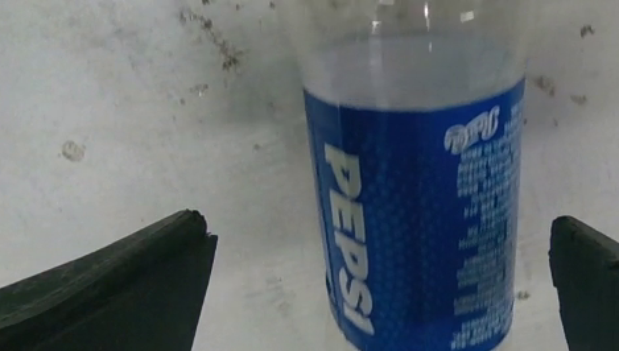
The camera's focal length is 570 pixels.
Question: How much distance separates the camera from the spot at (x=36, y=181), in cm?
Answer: Its depth is about 20.1 cm.

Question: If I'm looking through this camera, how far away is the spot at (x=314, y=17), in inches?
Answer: Maybe 6.6 in.

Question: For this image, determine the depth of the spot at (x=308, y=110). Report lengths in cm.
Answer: 13.7 cm or so.

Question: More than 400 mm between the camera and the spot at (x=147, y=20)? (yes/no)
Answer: no

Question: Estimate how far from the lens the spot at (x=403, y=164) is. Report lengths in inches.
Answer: Its depth is about 4.8 in.

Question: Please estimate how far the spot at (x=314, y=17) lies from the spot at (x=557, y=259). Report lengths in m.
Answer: About 0.096 m, straight-line.

